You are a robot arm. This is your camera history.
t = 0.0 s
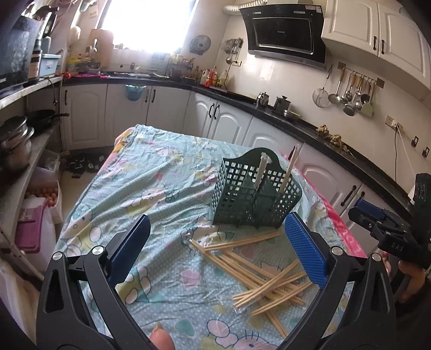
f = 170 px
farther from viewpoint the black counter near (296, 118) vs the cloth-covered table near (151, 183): the black counter
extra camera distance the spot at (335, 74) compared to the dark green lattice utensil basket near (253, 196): 61 centimeters
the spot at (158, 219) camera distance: 31 centimeters
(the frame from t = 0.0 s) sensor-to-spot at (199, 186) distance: 43 centimeters
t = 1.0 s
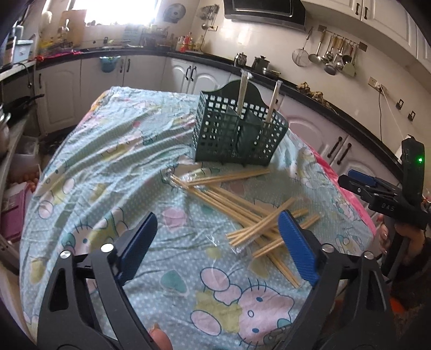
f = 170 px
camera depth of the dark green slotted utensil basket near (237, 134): 30 centimeters
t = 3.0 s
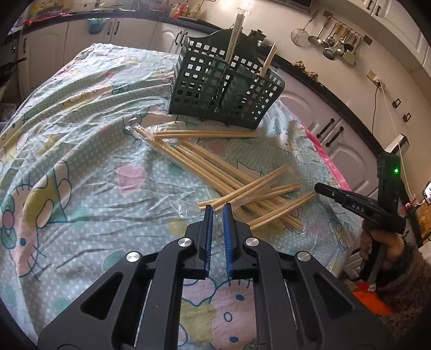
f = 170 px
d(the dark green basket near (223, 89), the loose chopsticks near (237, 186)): 15 centimeters
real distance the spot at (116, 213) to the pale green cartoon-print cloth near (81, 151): 8 centimeters
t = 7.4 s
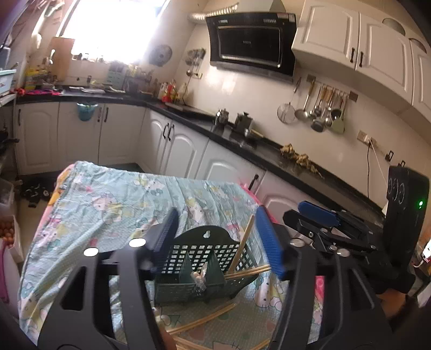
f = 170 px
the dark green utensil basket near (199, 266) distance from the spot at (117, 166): 148 centimeters
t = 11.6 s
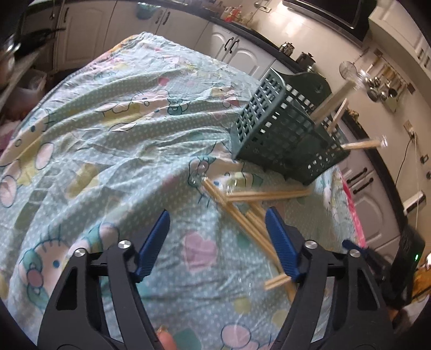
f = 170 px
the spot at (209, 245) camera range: 14 centimeters
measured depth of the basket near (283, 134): 19 centimeters
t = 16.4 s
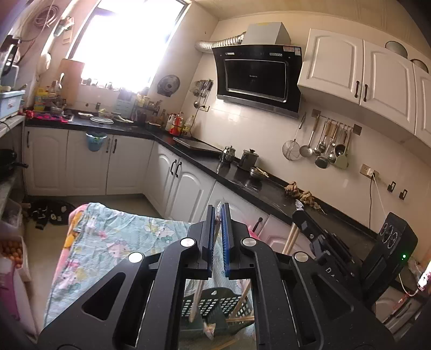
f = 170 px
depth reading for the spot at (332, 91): 75 centimeters
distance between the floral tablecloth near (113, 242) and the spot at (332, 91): 131 centimeters
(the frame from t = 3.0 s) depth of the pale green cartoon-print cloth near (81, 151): 13 centimeters
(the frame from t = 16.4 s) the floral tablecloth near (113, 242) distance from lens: 42 centimeters
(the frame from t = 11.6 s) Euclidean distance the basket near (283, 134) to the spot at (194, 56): 41 centimeters
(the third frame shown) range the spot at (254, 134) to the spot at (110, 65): 39 centimeters
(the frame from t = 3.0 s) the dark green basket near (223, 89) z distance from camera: 24 centimeters
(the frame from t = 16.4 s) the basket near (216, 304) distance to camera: 28 centimeters
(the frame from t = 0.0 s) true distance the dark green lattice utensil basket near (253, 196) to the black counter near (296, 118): 103 centimeters
